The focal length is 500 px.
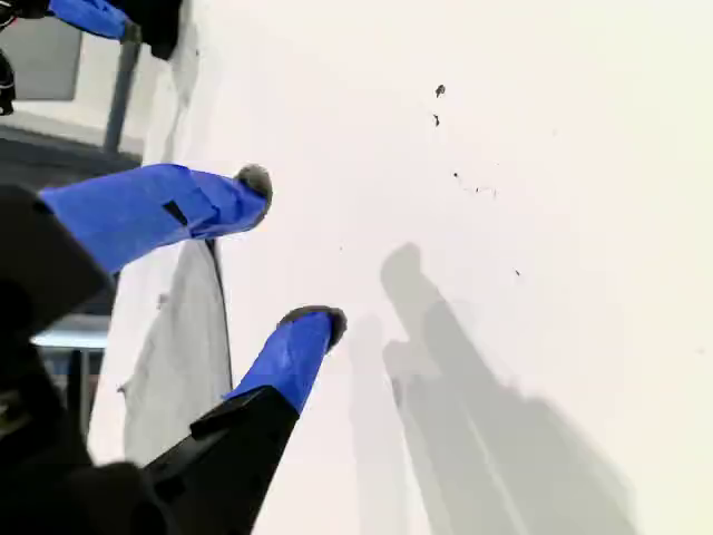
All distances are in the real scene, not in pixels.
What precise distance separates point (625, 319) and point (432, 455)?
2.50 inches

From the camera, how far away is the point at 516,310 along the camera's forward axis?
12.0 centimetres

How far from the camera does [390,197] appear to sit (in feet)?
0.554

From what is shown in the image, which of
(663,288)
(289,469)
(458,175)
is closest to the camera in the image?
(663,288)

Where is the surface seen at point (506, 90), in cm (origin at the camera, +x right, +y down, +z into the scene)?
(3.8, -4.6, 13.2)

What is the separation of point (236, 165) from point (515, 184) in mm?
220

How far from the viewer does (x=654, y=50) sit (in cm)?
10.0

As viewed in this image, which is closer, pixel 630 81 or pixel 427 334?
pixel 630 81

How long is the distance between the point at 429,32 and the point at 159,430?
0.319 meters

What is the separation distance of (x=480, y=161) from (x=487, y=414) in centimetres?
6.6

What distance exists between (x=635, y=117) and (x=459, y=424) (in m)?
0.081

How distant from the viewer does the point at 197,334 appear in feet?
1.047

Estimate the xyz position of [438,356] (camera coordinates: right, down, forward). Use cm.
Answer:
(2.2, 2.5, 13.9)

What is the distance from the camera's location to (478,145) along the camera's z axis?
0.453 feet

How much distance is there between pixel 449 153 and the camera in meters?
0.147

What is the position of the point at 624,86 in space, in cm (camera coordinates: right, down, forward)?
(5.5, -3.7, 10.5)

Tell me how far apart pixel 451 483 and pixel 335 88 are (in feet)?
0.525

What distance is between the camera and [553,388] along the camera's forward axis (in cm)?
10.9

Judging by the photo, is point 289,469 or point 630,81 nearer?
point 630,81

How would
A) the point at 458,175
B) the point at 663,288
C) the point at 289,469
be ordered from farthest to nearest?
the point at 289,469, the point at 458,175, the point at 663,288

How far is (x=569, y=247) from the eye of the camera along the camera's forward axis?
0.110m

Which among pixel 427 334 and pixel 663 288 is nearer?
pixel 663 288

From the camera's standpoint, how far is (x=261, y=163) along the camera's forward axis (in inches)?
10.85
